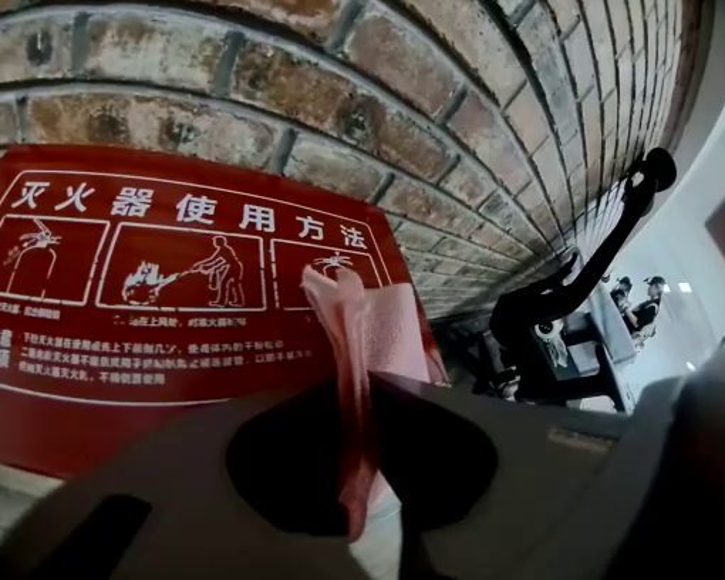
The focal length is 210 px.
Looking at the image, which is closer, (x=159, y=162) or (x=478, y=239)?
(x=159, y=162)

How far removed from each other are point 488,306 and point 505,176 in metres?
1.20

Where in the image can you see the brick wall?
(354, 37)

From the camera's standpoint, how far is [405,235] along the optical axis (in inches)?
13.05

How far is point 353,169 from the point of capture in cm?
19.8

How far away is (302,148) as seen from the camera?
0.16 metres

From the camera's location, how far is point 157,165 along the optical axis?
9.2 cm

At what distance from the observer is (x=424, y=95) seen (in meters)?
0.14

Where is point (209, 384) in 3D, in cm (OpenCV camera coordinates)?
(-6.4, 4.2, 7.6)

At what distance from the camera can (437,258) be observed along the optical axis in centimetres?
43.8

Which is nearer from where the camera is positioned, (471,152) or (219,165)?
(219,165)

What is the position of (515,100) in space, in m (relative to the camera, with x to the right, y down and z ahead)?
(0.178, -0.206, 0.160)

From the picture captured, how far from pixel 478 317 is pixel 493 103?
4.745ft

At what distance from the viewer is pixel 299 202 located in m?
0.15

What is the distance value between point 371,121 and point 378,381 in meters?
0.20

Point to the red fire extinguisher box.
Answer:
(127, 334)

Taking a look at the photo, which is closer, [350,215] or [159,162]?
[159,162]

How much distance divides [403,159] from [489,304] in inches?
52.51

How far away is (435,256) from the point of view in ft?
1.42
